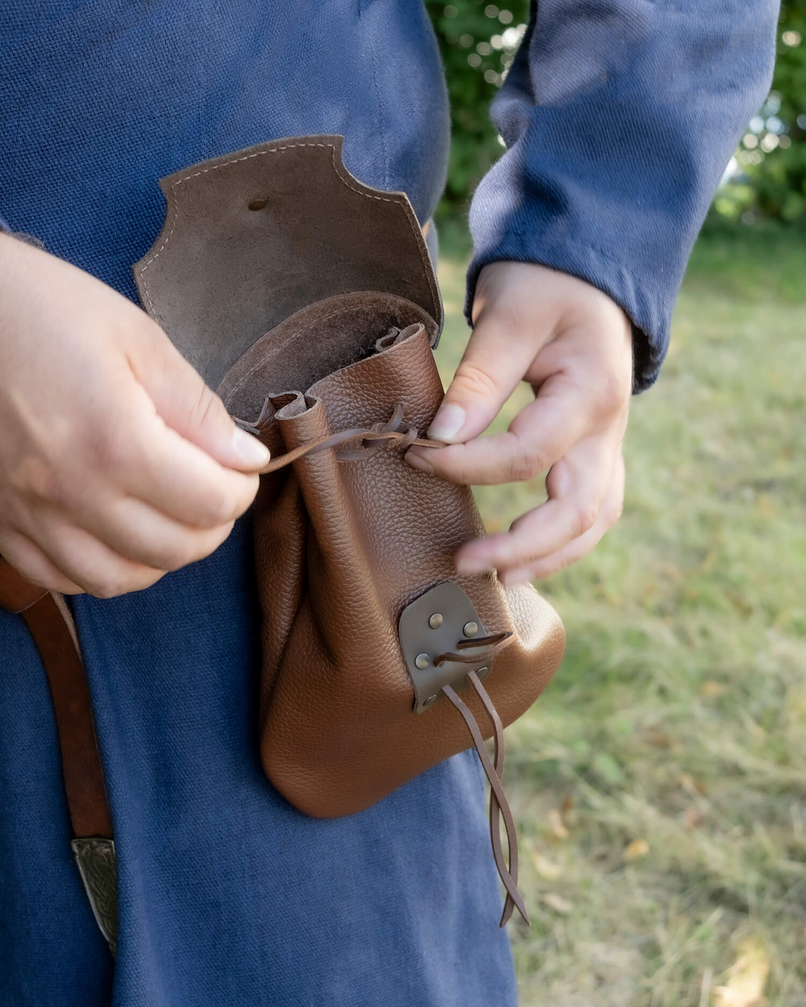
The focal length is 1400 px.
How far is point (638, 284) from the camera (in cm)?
66.2
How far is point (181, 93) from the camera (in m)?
0.618
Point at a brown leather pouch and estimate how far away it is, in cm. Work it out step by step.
Position in the image: (346, 482)
Opposite edges: (255, 149), (509, 910)
Size in pixels = sqrt((509 - 255)**2 + (910 - 149)**2) = 802 px
Actual size ~ 36.5 cm
Depth = focal length * actual size / size in pixels = 1400 * 36.5 / 802 = 63.7 cm
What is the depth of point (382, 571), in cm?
63.4
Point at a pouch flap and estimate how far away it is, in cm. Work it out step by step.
Position in the image: (275, 248)
Opposite edges: (136, 281), (411, 215)
Size in pixels = sqrt((411 - 136)**2 + (281 - 215)**2) = 283 px
Actual size ~ 12.5 cm
Depth = focal length * actual size / size in pixels = 1400 * 12.5 / 283 = 61.8 cm
